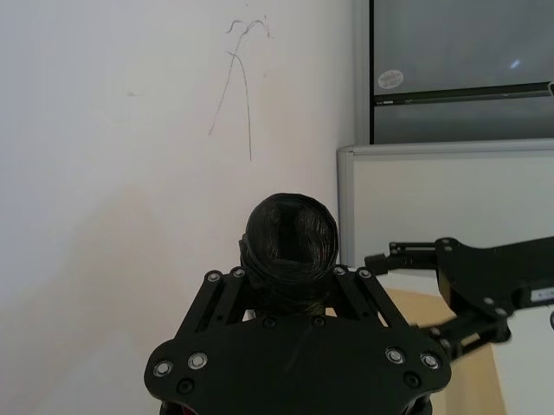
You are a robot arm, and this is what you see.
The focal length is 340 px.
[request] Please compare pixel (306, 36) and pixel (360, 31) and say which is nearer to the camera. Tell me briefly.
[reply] Measured from the camera, the closer of pixel (306, 36) and pixel (360, 31) is pixel (306, 36).
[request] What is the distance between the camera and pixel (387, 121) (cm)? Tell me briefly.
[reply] Along the camera's viewing axis, pixel (387, 121) is 112.7 cm out.
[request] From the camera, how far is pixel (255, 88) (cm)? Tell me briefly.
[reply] In this image, the depth of pixel (255, 88) is roughly 36.0 cm.
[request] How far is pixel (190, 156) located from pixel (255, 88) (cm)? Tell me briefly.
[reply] The segment joining pixel (190, 156) and pixel (255, 88) has a length of 13.8 cm.
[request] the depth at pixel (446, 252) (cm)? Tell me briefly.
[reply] The range from the camera to pixel (446, 252) is 25.8 cm.
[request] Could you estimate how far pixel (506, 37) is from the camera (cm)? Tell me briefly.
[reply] From where the picture was taken, pixel (506, 37) is about 96.7 cm away.
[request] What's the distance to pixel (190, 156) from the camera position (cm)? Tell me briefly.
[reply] In camera coordinates, pixel (190, 156) has a depth of 26.2 cm.
